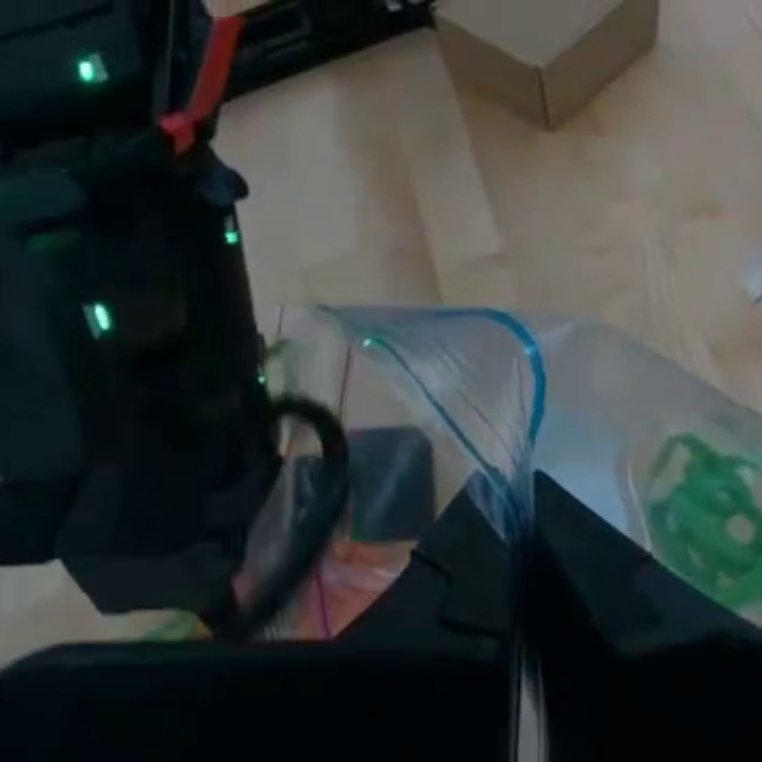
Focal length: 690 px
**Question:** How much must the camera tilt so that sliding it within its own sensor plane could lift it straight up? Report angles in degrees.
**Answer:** 58

